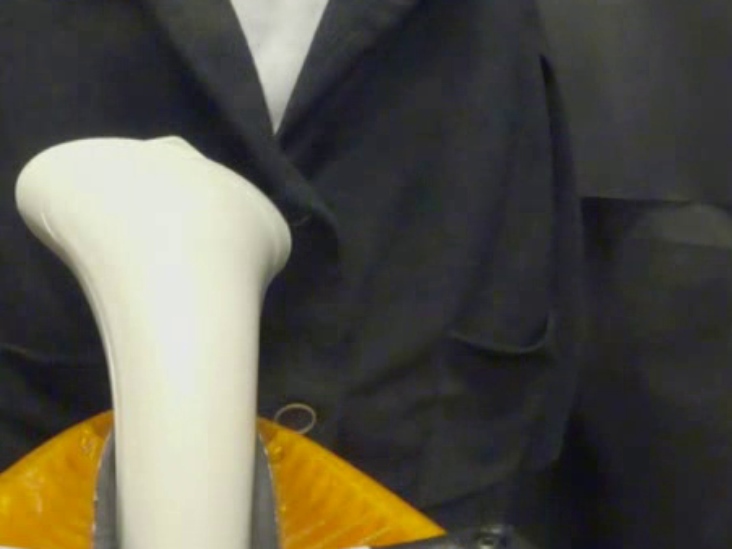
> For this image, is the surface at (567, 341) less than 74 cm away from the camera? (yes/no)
yes
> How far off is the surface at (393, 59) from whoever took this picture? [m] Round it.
0.26 m
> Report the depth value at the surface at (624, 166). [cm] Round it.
52 cm
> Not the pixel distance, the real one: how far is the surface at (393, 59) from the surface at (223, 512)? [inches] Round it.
10 in
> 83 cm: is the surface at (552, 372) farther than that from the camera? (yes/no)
no
